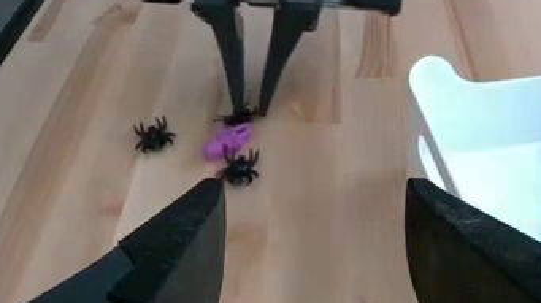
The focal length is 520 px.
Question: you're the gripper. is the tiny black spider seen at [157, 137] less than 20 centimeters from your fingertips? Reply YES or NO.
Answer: NO.

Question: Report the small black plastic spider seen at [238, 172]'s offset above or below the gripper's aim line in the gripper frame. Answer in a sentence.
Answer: The up/down move of the end effector in its own frame that lines it up with the small black plastic spider seen at [238, 172] is 8.8 centimeters down.

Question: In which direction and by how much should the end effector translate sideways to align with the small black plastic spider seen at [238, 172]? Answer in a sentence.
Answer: To be in line with the small black plastic spider seen at [238, 172], the fingertips should slide 3.5 centimeters to the left.

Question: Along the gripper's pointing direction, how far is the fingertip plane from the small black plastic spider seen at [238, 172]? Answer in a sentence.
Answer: The along-axis distance from the fingertips to the small black plastic spider seen at [238, 172] works out to 19.6 centimeters.

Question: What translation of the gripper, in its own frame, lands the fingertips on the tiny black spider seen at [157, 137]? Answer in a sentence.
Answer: Using the gripper's own axes, the move from the fingertips to the tiny black spider seen at [157, 137] is 9.1 centimeters to the left, 7.7 centimeters down and 22.6 centimeters forward.

